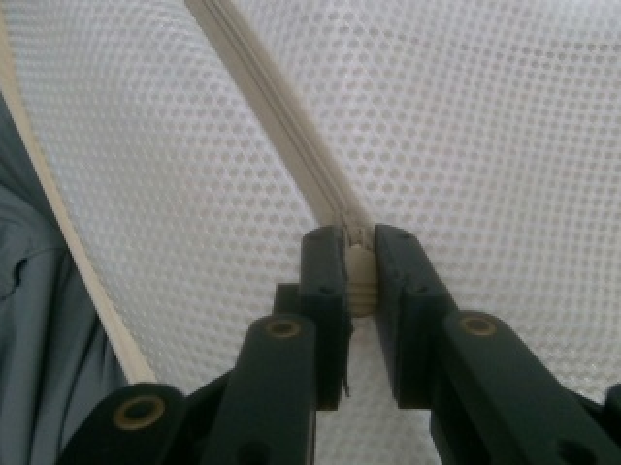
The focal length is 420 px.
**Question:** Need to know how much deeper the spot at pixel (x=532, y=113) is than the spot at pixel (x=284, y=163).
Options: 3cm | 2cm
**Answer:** 3cm

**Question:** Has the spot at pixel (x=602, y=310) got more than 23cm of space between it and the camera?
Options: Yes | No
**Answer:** No

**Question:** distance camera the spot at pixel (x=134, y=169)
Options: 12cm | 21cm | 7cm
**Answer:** 12cm

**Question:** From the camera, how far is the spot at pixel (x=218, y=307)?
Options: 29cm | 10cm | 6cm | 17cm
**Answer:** 10cm

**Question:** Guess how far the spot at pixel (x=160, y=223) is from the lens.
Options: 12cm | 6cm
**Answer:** 12cm

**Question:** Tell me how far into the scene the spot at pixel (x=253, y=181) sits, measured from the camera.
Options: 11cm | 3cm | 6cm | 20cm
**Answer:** 11cm

